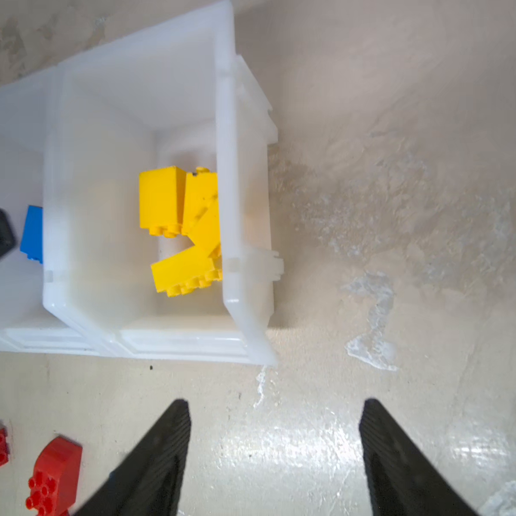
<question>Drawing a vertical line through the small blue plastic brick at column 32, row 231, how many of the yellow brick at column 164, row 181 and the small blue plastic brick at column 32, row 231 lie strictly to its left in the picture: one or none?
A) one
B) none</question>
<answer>B</answer>
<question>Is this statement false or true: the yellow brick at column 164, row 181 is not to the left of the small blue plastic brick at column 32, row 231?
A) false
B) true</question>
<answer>B</answer>
